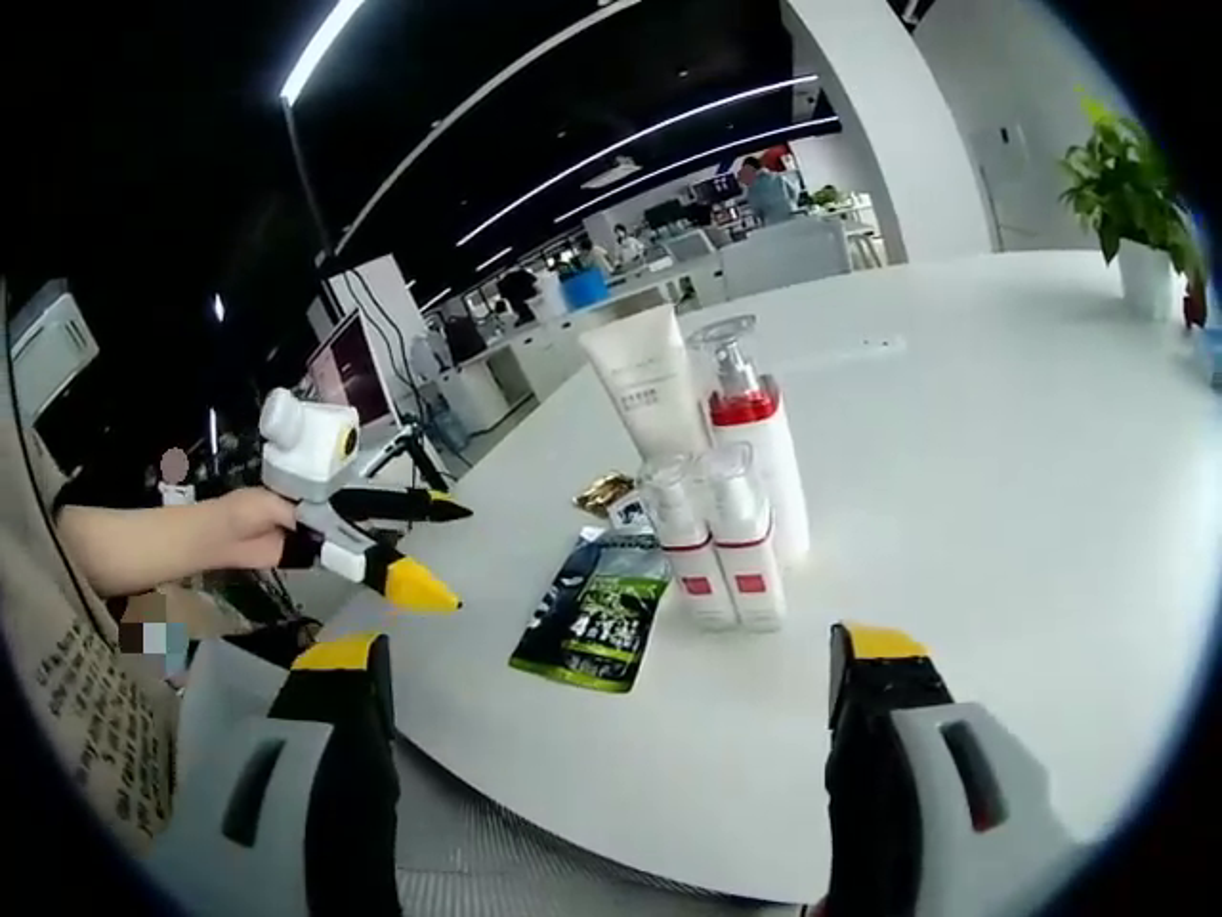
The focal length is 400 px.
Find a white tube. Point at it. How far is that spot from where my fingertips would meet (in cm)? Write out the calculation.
Where the fingertips would meet: at (642, 620), depth: about 12.8 cm
White tube: at (638, 354), depth: about 21.6 cm
Ahead = object depth - fingertip depth = 21.6 - 12.8 = 8.8 cm
Right of the fingertips: about 0.5 cm
Down from the fingertips: about -11.1 cm
Distance = sqrt(ahead^2 + right^2 + down^2) = sqrt(8.8^2 + 0.5^2 + (-11.1)^2) = 14.2 cm
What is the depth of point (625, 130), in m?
3.33
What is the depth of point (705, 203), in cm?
407.4
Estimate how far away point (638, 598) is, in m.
0.28
